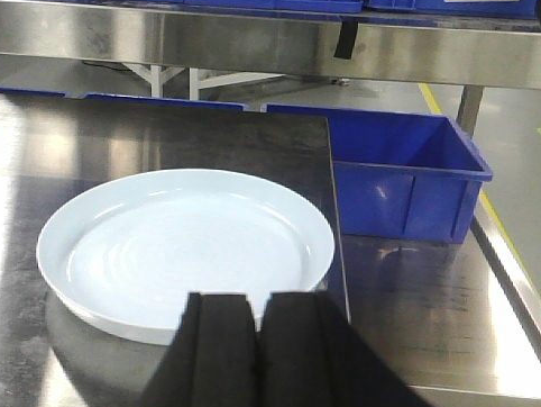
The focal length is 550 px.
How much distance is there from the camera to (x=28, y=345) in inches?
11.21

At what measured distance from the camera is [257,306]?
0.32 meters

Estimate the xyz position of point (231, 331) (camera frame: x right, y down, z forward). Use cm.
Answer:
(-0.7, 2.3, 9.9)

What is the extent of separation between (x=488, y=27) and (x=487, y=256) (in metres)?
0.62

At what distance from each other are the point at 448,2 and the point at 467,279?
0.51 metres

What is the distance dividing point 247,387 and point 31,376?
0.723ft

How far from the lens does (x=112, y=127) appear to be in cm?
55.1

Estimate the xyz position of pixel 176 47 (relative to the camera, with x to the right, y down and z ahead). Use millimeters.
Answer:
(-101, -168, 590)

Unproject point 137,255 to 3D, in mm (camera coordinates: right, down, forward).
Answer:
(-86, 34, 357)

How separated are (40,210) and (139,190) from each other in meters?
0.07

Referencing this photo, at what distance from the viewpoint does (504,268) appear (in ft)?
3.43

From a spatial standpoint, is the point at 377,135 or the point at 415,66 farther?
the point at 377,135

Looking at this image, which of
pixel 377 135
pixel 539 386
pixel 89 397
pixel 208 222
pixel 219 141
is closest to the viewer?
pixel 89 397

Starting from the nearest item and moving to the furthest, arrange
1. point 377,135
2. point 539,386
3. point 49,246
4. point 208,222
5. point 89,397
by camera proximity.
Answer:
point 89,397, point 49,246, point 208,222, point 539,386, point 377,135

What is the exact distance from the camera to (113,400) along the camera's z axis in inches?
10.20

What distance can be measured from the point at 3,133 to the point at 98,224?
21.1 centimetres

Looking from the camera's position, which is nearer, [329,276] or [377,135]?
[329,276]

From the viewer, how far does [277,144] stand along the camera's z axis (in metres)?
0.54

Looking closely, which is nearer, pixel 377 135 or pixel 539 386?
pixel 539 386

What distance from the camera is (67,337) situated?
291 mm

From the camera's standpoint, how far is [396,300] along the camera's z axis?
3.197 feet

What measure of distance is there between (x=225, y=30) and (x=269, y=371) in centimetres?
53.2

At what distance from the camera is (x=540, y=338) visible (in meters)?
0.89
